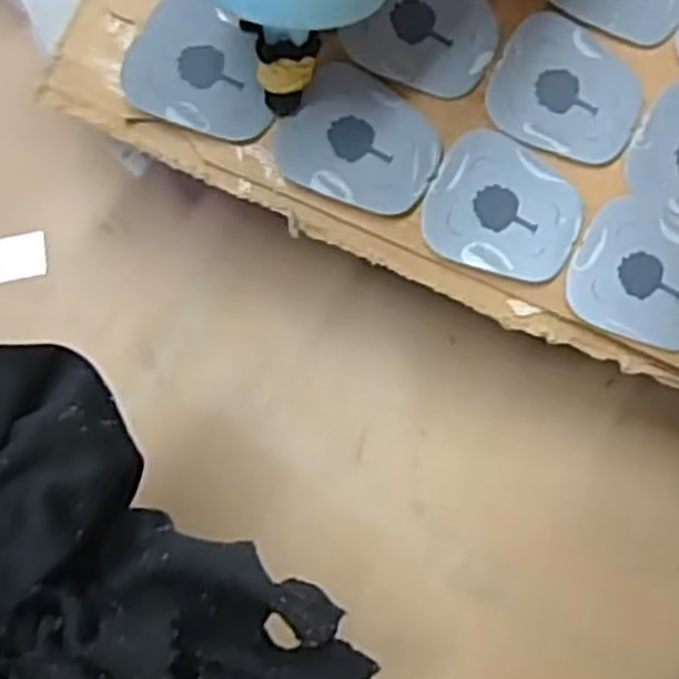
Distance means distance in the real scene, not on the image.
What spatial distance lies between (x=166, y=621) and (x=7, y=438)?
4.4cm

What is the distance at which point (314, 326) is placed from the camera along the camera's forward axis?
0.884ft

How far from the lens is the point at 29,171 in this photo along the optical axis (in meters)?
0.283

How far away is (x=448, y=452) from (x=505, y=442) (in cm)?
1.7

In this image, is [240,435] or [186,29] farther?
[240,435]

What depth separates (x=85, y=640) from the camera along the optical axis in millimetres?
155

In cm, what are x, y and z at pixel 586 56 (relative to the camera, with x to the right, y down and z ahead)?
(6.4, -7.3, 22.8)

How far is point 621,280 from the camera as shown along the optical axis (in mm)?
224

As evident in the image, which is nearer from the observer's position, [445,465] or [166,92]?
[166,92]

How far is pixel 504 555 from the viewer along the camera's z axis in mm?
252

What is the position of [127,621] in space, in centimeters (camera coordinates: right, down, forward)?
(-3.7, 4.9, 15.7)

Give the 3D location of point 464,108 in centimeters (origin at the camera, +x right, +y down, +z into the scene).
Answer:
(3.2, -5.9, 22.5)

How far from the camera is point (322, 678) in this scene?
17.3 centimetres

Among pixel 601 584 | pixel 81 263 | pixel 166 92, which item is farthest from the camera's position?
pixel 81 263

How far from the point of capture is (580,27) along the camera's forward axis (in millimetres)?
228

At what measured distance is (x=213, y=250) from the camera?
27.4 centimetres

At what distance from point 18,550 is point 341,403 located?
12.3 centimetres

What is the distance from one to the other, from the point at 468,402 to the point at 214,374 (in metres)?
0.076

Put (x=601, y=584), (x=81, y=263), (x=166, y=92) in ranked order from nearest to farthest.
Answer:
(x=166, y=92)
(x=601, y=584)
(x=81, y=263)

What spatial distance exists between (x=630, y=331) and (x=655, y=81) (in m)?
0.067

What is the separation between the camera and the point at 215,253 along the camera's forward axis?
0.274m

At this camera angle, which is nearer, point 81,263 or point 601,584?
point 601,584

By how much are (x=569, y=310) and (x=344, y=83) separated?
8.1 cm
